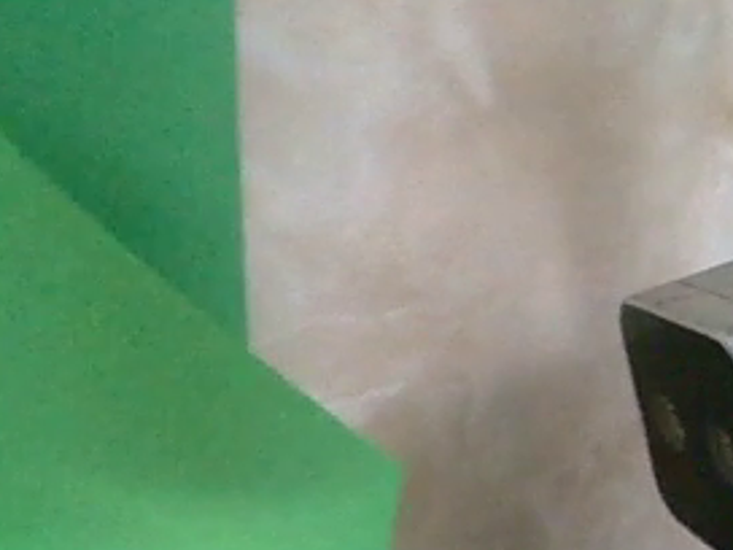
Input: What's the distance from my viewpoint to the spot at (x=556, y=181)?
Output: It's about 19.6 centimetres away.
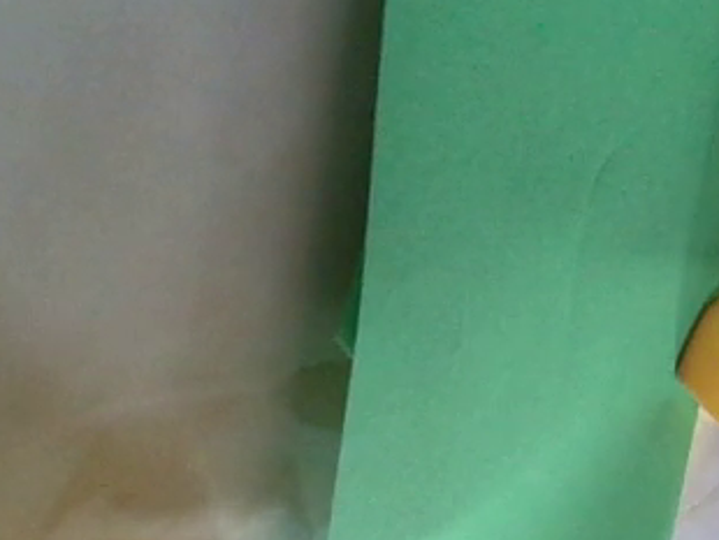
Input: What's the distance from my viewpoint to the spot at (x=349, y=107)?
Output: It's about 7.5 centimetres away.
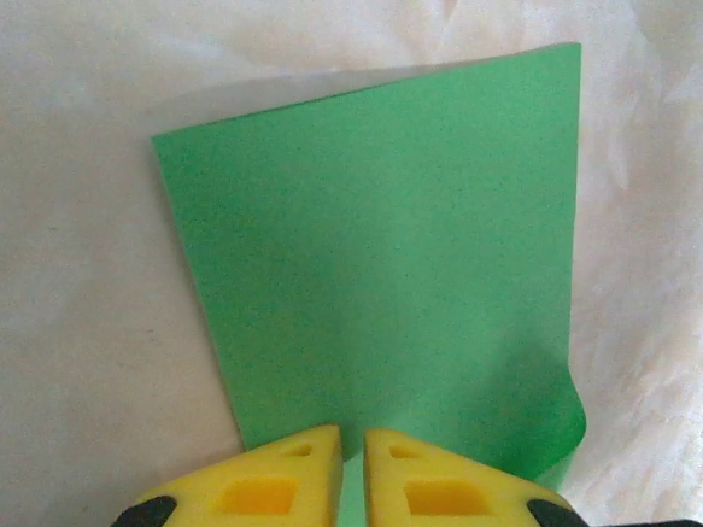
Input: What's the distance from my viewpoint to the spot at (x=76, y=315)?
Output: It's about 6.1 centimetres away.
